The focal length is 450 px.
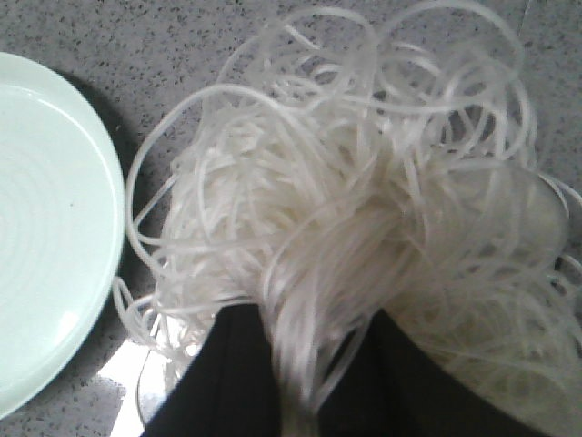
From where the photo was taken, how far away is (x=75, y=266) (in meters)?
0.208

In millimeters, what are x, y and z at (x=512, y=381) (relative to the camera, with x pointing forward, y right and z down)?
(139, 69, 53)

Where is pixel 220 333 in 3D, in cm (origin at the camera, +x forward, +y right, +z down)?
(9.1, -1.4, 2.6)

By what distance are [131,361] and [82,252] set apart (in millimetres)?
55

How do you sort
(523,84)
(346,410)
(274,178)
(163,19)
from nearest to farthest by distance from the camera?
(346,410), (274,178), (523,84), (163,19)

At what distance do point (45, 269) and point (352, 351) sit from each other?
0.578 ft

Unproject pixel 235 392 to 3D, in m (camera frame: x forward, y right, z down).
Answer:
(0.074, -0.009, 0.030)

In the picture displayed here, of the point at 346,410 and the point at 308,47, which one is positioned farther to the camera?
the point at 308,47

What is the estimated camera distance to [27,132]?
0.743ft

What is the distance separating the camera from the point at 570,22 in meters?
0.225

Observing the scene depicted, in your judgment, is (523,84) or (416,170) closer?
(416,170)

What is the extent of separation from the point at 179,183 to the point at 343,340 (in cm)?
8.7

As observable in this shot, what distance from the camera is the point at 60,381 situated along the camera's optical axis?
0.673 ft

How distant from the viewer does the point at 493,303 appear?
0.469ft

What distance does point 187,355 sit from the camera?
0.161 m

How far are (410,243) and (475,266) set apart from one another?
40mm

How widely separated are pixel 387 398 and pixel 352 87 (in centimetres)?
14.3

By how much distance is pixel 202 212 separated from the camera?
134 millimetres

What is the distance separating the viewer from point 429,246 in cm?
12.7

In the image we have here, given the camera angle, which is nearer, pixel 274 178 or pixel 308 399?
pixel 308 399

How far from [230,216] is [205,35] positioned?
144mm

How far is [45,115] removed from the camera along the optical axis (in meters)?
0.226

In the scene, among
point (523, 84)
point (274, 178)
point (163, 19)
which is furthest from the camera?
point (163, 19)
